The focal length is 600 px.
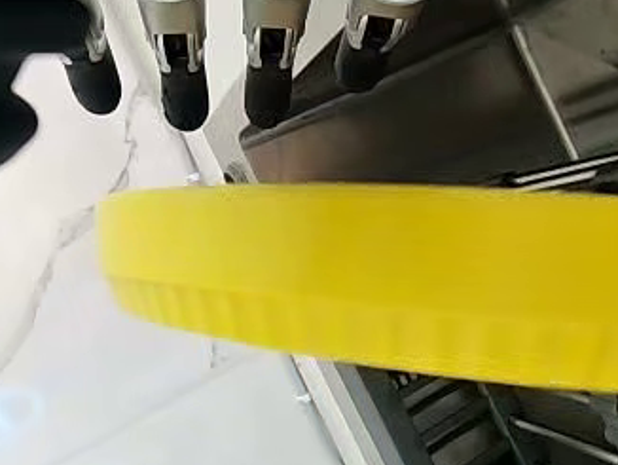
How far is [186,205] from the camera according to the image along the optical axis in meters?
0.091

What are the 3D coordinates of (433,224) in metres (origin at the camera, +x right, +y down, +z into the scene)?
(0.014, -0.001, 0.070)

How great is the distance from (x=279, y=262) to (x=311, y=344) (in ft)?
0.039

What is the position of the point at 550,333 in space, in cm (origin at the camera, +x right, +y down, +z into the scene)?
(2.7, 1.1, 7.5)

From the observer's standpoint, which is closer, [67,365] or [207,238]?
[207,238]

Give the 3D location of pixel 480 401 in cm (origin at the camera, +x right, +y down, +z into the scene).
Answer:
(11.4, 11.4, 43.5)

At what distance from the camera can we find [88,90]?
0.159 m

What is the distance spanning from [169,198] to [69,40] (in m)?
0.034

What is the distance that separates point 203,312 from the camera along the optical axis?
90 mm

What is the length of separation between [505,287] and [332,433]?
0.523m

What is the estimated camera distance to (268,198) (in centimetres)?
7.9

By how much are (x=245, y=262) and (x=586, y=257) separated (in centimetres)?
4.1

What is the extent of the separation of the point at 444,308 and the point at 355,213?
0.015 metres

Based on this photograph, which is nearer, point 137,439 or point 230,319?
point 230,319

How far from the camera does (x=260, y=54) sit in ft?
0.554

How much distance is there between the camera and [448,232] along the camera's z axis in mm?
70

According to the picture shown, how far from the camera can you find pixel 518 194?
2.79 inches

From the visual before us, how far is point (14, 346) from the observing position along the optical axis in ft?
1.577

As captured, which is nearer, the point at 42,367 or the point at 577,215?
the point at 577,215

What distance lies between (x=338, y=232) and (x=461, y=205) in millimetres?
14

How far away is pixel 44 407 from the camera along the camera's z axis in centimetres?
48.5
